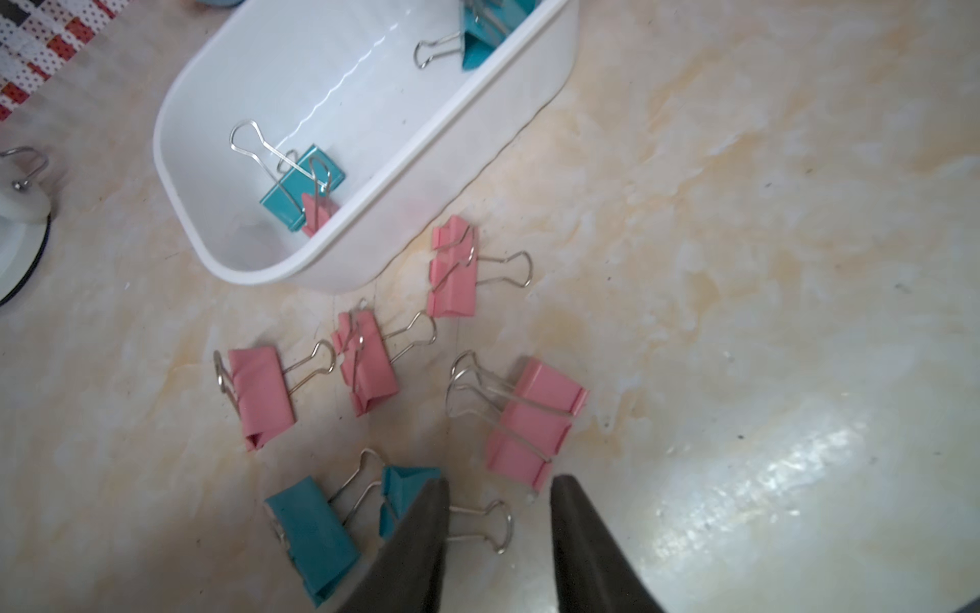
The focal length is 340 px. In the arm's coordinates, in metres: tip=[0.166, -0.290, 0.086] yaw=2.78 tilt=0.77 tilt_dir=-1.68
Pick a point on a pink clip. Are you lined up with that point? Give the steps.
Pink clip: pixel (546, 397)
Going straight down, the gripper lands at: (530, 460)
Gap right in the picture ≈ 0.008 m
Gap up in the picture ≈ 0.026 m
Picture right, in the arm's axes = (cos(yaw), sin(yaw)) = (cos(2.78), sin(2.78)) = (-0.935, 0.354)
Picture up, in the arm's axes = (-sin(yaw), cos(yaw)) = (-0.354, -0.935)
Move = gap right · picture right + gap up · picture up = 0.008 · (-0.935, 0.354) + 0.026 · (-0.354, -0.935) = (-0.017, -0.021) m
Goal = tip + move = (0.166, -0.290) + (-0.017, -0.021) = (0.149, -0.311) m
Distance to move = √((-0.017)² + (-0.021)²) = 0.027 m
Lined up (within 0.02 m)? 0.027 ≥ 0.02, so no
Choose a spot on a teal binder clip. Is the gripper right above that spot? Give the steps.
Teal binder clip: pixel (284, 198)
Going straight down, the gripper lands at: (530, 460)
Gap right in the picture ≈ -0.159 m
Gap up in the picture ≈ 0.146 m
Picture right, in the arm's axes = (cos(yaw), sin(yaw)) = (cos(2.78), sin(2.78)) = (-0.935, 0.354)
Picture up, in the arm's axes = (-sin(yaw), cos(yaw)) = (-0.354, -0.935)
Move = gap right · picture right + gap up · picture up = -0.159 · (-0.935, 0.354) + 0.146 · (-0.354, -0.935) = (0.097, -0.193) m
Goal = tip + move = (0.166, -0.290) + (0.097, -0.193) = (0.263, -0.483) m
Distance to move = √(0.097² + (-0.193)²) = 0.216 m
Lined up (within 0.02 m)? 0.216 ≥ 0.02, so no
